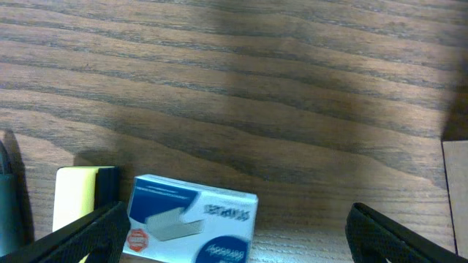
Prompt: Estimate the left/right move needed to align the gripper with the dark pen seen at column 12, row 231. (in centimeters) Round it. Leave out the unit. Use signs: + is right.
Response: -9

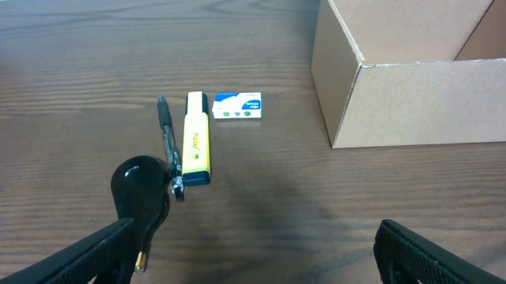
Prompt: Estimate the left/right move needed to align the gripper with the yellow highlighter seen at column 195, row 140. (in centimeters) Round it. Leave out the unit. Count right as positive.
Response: -6

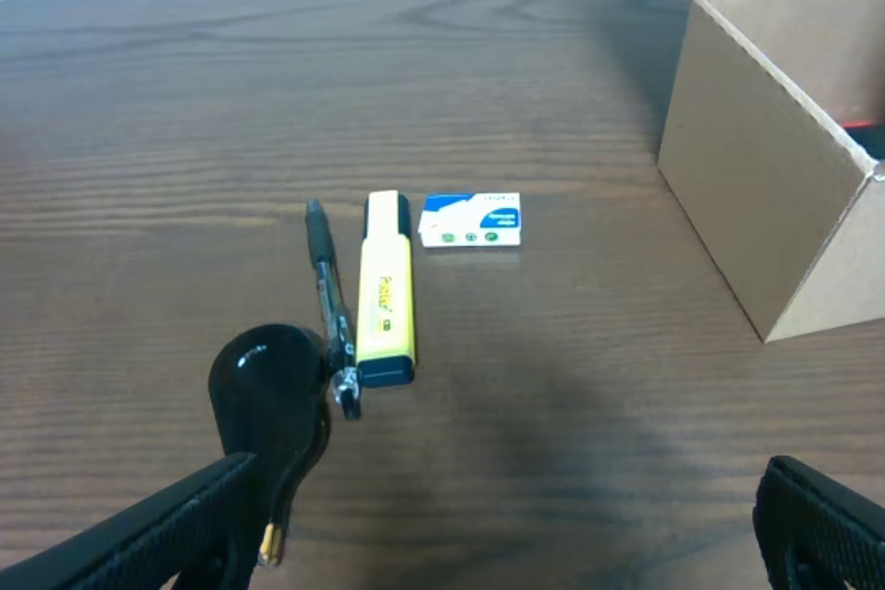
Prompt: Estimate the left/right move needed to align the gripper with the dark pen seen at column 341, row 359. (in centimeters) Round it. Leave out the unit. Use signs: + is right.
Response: -7

